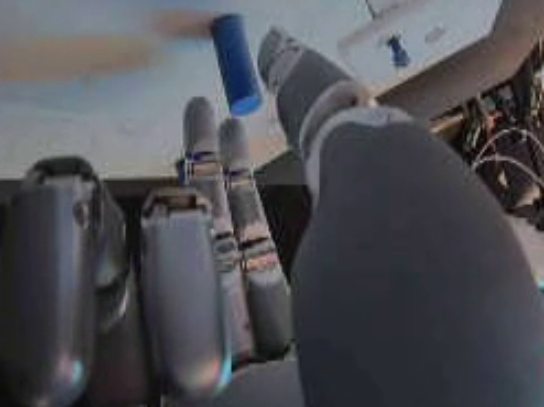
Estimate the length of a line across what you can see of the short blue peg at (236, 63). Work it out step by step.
Actual size ~ 4.3 cm
Endpoints: (225, 15), (248, 114)
Size in the image = sqrt((248 - 225)**2 + (114 - 15)**2) = 102 px
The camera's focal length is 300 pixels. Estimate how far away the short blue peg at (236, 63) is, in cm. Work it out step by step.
Depth = focal length * actual size / size in the image = 300 * 4.3 / 102 = 12.6 cm
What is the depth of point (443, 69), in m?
0.37
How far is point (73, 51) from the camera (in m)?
0.11
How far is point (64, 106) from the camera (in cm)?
13.7
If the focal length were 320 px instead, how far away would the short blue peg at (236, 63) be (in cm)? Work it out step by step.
Depth = focal length * actual size / size in the image = 320 * 4.3 / 102 = 13.5 cm
